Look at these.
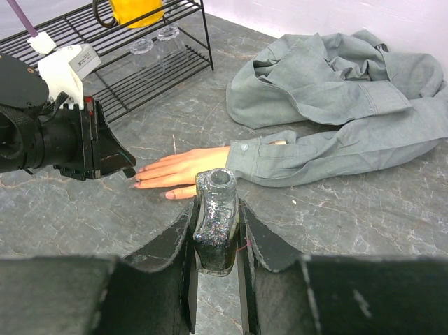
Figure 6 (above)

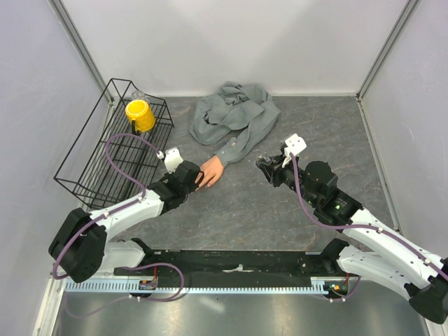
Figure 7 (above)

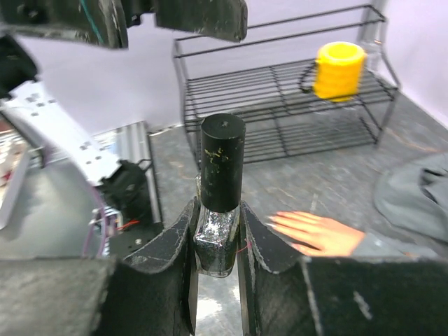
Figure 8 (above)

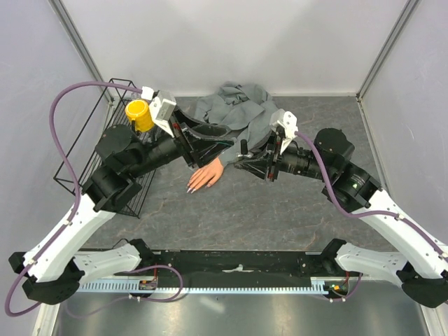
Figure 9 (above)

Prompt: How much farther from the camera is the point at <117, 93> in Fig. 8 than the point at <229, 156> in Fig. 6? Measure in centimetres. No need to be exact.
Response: 31 cm.

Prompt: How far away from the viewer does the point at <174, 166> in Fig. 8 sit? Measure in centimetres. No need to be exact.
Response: 70 cm.

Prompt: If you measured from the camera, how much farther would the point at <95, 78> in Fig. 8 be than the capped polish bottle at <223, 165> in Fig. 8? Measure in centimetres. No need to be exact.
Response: 60 cm.

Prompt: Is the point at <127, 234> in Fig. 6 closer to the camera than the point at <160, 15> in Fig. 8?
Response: No.

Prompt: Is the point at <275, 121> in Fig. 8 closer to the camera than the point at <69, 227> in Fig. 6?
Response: No.

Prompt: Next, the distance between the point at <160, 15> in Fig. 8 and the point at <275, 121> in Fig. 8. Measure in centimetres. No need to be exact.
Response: 63 cm.

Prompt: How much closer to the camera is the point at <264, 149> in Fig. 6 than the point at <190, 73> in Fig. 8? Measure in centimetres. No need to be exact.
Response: 34 cm.

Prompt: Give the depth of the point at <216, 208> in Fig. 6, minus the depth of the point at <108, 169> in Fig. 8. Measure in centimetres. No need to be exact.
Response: -38 cm.

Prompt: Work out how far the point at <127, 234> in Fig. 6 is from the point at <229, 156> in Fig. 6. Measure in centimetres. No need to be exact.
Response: 20 cm.

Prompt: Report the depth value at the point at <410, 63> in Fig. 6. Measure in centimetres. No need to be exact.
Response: 49 cm.

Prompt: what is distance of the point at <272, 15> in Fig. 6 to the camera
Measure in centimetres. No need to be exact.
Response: 66 cm.

